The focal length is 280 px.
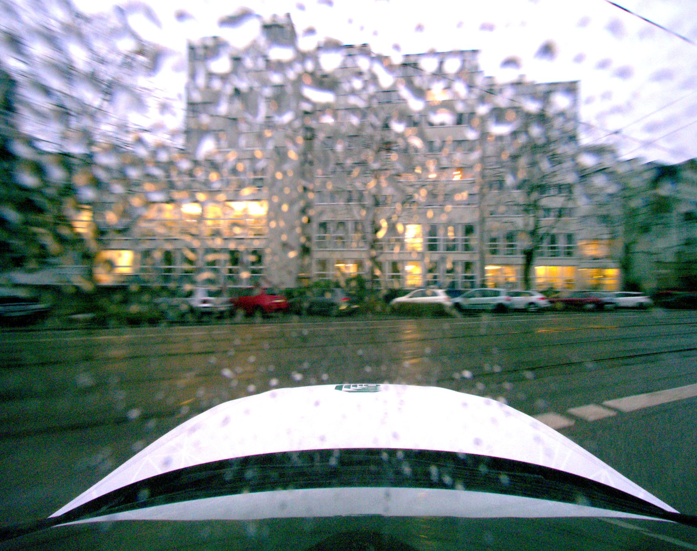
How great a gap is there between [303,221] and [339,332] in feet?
82.8

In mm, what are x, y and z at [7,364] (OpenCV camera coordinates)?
(-6019, 1551, 5054)

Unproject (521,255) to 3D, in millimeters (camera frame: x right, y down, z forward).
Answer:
(19233, -2228, 30727)

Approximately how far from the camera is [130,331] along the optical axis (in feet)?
28.9

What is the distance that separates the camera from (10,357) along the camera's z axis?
5546 millimetres

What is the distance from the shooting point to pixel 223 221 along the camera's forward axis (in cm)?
2189

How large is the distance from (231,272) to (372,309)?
1572 centimetres

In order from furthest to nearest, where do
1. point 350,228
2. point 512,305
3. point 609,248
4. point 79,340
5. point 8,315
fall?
point 609,248, point 350,228, point 512,305, point 8,315, point 79,340

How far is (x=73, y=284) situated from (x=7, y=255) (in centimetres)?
881

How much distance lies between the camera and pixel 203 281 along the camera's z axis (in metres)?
22.1

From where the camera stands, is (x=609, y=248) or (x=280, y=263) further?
(x=609, y=248)

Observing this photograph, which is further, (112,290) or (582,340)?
(112,290)

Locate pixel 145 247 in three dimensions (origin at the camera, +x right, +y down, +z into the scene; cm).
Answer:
(-1601, -220, 2242)

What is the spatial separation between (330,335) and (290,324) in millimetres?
3222

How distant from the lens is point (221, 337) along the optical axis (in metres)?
7.80

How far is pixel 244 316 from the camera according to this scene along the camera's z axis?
1338 cm

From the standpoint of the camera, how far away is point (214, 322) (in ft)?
36.5

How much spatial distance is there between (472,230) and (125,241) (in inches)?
1252

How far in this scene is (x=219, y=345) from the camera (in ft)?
22.2

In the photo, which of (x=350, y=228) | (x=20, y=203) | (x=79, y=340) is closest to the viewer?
(x=79, y=340)

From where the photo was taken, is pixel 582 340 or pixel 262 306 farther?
pixel 262 306

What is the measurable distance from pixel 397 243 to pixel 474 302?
53.8 ft

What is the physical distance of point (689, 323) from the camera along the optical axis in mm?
11953
